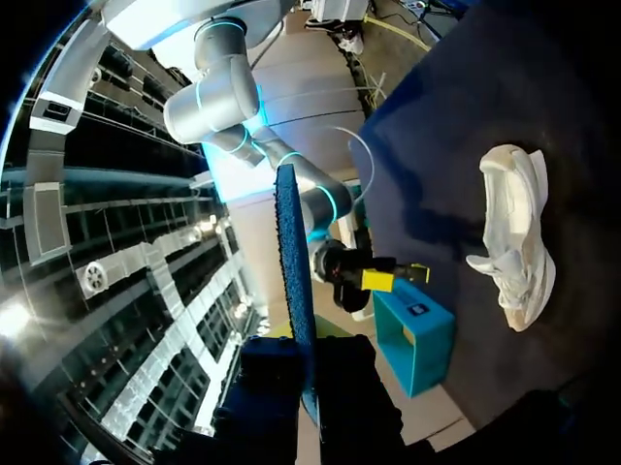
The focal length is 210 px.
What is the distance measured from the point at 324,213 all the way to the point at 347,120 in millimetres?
2066

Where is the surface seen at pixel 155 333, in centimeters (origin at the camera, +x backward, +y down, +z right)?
(-304.6, 202.0, -320.6)

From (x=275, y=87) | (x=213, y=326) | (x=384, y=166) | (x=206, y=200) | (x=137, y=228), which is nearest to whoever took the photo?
(x=384, y=166)

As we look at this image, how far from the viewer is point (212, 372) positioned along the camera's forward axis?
409.0cm

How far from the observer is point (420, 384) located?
1.470ft

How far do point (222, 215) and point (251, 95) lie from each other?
7128mm

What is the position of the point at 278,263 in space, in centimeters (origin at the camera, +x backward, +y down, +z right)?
(-258.9, 34.0, -38.3)

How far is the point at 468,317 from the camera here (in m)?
0.37

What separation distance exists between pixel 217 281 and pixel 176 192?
2971 millimetres

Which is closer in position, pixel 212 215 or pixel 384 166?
pixel 384 166

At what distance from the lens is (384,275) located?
0.769 ft

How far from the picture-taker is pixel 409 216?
1.992 feet

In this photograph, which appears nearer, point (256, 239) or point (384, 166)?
point (384, 166)

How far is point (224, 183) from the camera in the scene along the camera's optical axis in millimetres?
1783

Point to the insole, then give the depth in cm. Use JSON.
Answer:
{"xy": [293, 292], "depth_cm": 7.3}

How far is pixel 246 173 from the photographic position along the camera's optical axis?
1.80m

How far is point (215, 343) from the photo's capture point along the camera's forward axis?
4.92 m

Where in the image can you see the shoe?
(514, 237)

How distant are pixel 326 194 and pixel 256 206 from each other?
1953 mm
